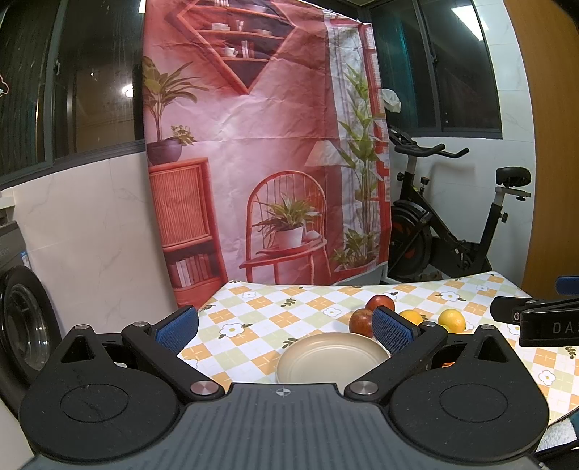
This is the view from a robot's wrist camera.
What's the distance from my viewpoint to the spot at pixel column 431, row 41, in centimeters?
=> Approx. 133.5 cm.
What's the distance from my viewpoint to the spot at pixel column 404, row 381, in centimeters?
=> Approx. 5.9 cm.
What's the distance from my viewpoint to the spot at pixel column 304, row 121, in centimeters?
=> Approx. 109.2 cm.
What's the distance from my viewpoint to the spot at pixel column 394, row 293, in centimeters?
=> Approx. 67.4 cm.
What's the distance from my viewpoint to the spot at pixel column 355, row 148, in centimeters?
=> Approx. 127.9 cm.
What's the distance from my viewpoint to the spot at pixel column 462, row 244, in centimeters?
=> Approx. 113.6 cm.
